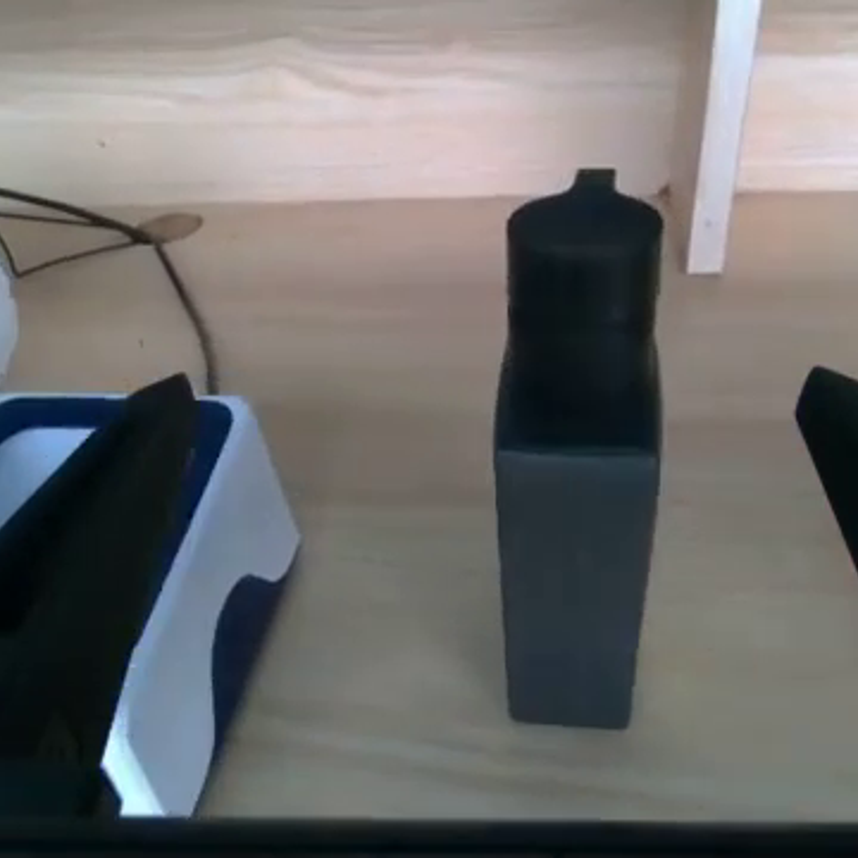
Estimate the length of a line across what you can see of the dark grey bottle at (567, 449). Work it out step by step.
True size ≈ 3.1 cm
Edges: (494, 449), (658, 449)
Apparent size = 658 − 494 = 164 px
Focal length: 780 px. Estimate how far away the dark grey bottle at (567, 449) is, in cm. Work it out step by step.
Distance from the camera = focal length × true size / apparent size = 780 × 3.1 / 164 = 14.7 cm
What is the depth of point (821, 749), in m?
0.20
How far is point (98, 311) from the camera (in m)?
0.42
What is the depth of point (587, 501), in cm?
15.5
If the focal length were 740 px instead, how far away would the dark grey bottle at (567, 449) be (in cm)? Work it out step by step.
Distance from the camera = focal length × true size / apparent size = 740 × 3.1 / 164 = 14.0 cm
